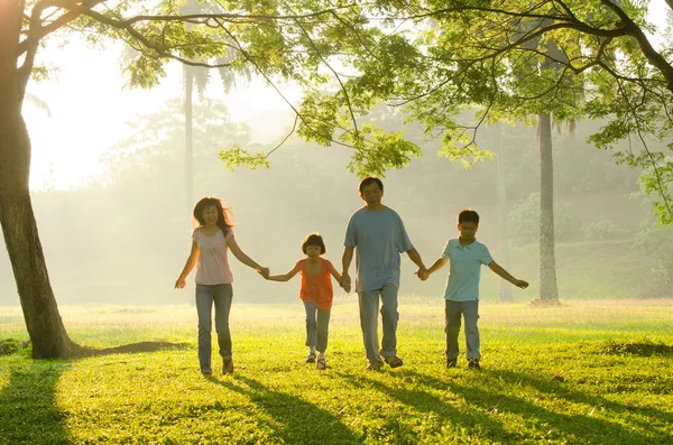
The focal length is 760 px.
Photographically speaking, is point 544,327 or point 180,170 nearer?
point 544,327

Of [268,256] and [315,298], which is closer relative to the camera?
[315,298]

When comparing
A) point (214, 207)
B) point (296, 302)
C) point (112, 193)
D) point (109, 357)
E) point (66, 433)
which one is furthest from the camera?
point (112, 193)

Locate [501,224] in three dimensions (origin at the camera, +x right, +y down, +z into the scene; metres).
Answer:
(8.73, 0.12, 40.03)

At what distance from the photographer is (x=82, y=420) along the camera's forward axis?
6.39 meters

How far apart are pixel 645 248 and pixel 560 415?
40.1 m

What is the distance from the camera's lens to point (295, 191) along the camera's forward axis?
67.3 metres

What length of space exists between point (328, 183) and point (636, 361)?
5994cm

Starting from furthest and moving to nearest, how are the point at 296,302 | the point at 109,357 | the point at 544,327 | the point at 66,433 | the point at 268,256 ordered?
the point at 268,256, the point at 296,302, the point at 544,327, the point at 109,357, the point at 66,433

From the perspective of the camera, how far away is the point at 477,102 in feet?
35.7

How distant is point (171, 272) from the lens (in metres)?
65.0

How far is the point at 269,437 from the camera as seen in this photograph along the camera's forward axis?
5.80 meters

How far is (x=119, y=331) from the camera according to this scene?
64.8ft

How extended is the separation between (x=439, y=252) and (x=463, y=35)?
48.8m

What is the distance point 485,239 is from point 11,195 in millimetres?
51932

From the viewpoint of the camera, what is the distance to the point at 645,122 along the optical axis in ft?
41.5

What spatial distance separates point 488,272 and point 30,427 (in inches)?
1862

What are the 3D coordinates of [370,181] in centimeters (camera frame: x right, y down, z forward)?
(39, -47, 865)

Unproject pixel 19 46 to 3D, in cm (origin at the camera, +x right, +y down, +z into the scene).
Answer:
(-510, -284, 1223)

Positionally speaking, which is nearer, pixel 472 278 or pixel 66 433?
pixel 66 433

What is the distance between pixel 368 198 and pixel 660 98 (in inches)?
259

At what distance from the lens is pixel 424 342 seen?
13.3 meters

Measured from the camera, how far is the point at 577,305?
28.6m
